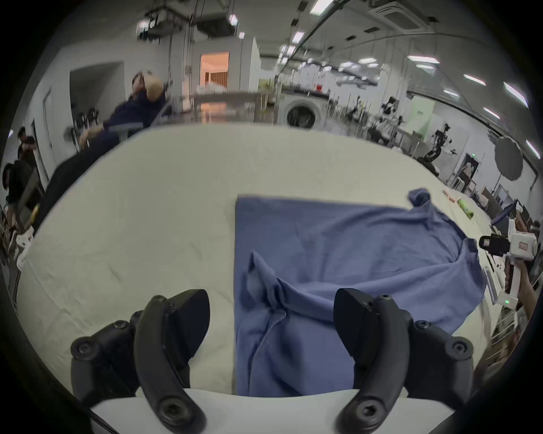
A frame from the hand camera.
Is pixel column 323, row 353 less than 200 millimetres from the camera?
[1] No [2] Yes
[2]
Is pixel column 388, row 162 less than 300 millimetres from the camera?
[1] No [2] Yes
[1]
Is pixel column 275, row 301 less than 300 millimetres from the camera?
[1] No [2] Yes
[2]
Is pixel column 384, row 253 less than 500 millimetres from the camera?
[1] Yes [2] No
[1]
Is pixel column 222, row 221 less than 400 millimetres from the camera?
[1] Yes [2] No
[1]
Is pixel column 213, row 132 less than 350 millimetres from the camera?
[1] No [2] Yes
[1]
